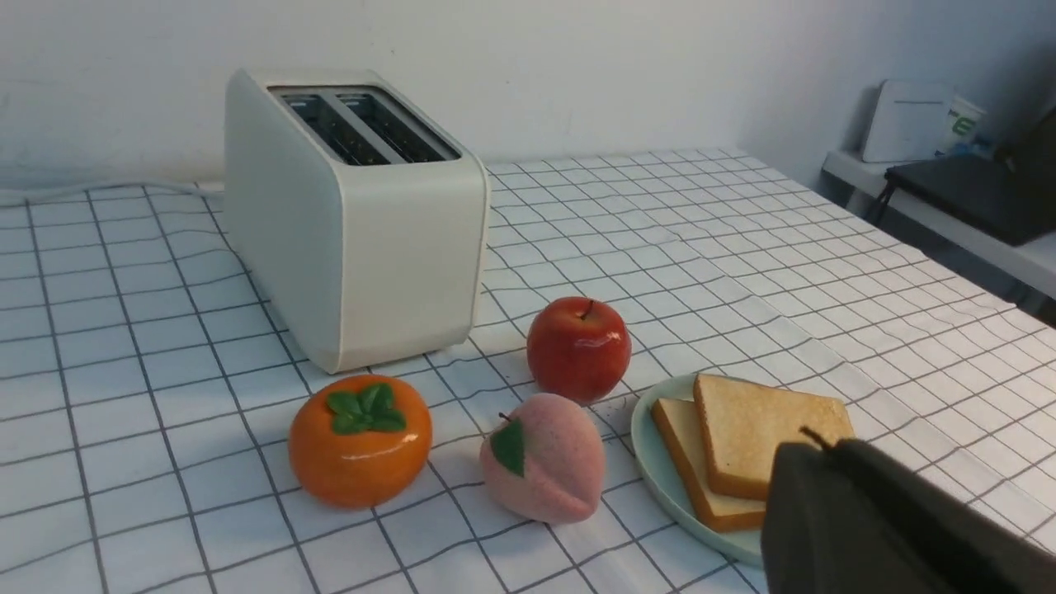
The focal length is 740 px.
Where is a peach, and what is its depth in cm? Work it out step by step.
Location: (540, 450)
Endpoints: (532, 518), (553, 394)
Apparent size = sqrt((553 - 532)^2 + (518 - 394)^2) = 126 px
Physical size: about 7.7 cm
Distance = focal length * physical size / apparent size = 740 * 7.7 / 126 = 45.2 cm
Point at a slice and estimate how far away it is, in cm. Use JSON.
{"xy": [731, 514], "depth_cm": 49.6}
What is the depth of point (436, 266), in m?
0.534
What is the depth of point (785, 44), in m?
1.162
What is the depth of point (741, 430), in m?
0.550
